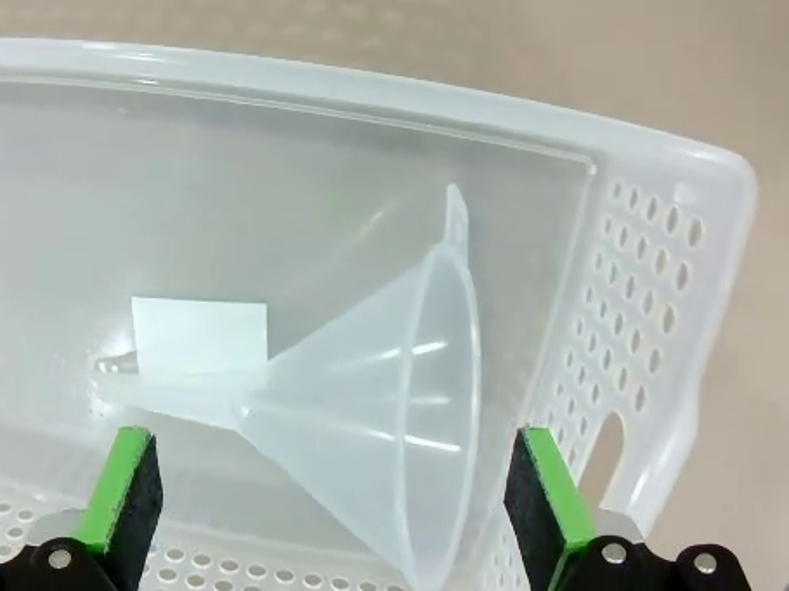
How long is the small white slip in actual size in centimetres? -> 5.1
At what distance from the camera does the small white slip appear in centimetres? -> 22.7
